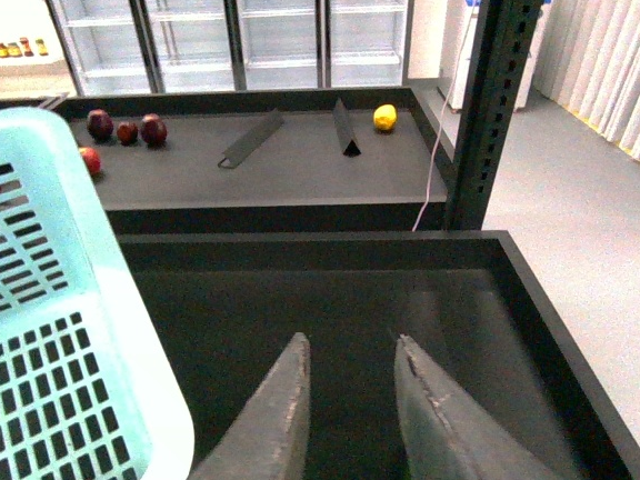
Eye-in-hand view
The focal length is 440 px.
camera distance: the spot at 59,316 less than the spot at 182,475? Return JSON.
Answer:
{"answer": false}
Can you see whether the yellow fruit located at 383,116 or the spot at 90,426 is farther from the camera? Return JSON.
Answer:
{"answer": "yellow fruit located at 383,116"}
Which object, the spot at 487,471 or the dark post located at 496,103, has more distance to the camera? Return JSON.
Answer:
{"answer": "dark post located at 496,103"}
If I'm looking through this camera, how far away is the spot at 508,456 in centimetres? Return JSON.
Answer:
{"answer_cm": 6.4}
